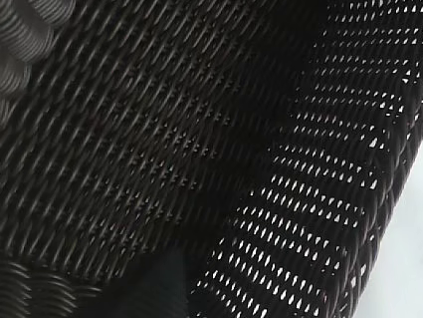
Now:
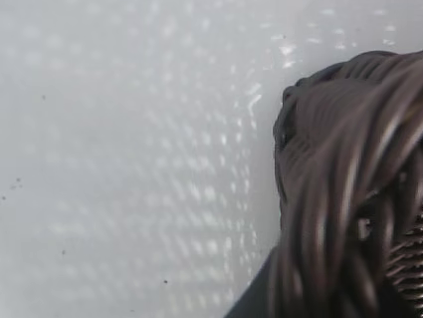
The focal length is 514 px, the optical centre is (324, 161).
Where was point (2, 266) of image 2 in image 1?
out of view
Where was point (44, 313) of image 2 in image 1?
out of view
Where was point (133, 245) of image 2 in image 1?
out of view
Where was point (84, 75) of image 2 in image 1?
out of view
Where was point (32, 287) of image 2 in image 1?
out of view
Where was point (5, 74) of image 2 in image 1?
out of view
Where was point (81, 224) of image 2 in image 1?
out of view
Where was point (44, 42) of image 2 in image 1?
out of view
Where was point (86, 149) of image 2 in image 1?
out of view
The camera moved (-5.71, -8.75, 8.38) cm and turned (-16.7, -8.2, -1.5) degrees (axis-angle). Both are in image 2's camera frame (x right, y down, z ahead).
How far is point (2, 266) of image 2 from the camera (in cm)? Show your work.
Match in image 1: out of view, so can't triangulate
Depth by eye ≈ 17.4 cm
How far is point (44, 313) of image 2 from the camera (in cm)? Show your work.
Match in image 1: out of view, so can't triangulate
Depth by eye ≈ 18.6 cm
